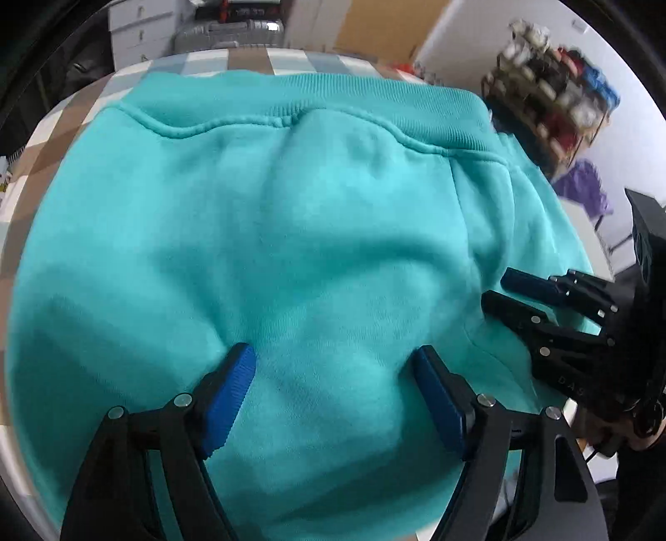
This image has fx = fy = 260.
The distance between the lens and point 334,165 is 10.8 centimetres.
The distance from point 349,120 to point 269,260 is 8.6 centimetres.
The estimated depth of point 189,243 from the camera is 9.6 centimetres.
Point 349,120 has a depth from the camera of 11.6 centimetres.
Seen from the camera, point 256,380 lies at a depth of 9.5 centimetres.
